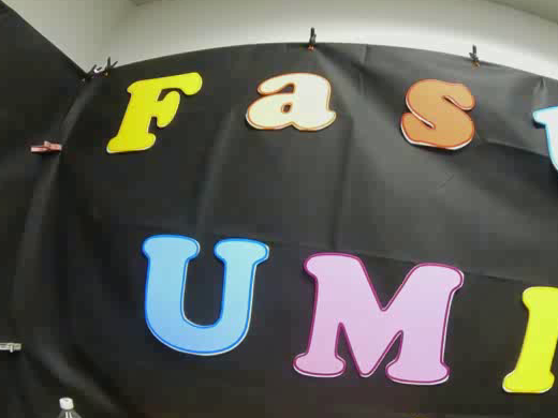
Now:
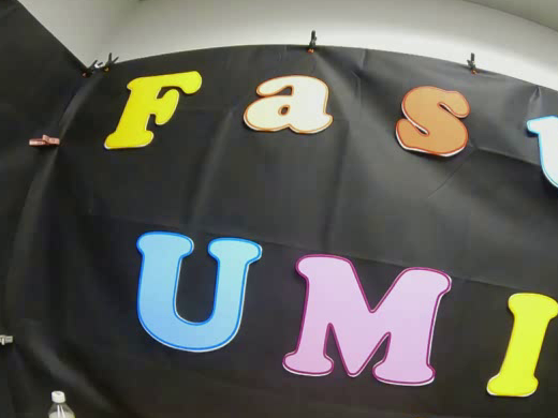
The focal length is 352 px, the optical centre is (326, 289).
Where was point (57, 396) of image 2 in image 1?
[65, 402]
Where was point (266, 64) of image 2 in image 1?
[266, 63]
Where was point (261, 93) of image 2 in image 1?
[262, 92]
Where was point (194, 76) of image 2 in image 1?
[194, 77]
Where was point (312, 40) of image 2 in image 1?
[312, 37]
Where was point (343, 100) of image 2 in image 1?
[346, 96]
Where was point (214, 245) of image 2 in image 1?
[220, 247]
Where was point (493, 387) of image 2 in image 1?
[509, 384]
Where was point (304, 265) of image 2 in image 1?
[312, 264]
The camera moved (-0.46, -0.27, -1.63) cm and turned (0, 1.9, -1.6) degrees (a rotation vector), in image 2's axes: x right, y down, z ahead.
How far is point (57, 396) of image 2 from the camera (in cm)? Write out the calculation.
In image 1: (65, 402)
Lens distortion: too large to triangulate
Depth by eye ~ 54.4 cm
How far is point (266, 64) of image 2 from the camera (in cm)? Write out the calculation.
In image 1: (266, 63)
Lens distortion: too large to triangulate
Depth by eye ~ 81.1 cm
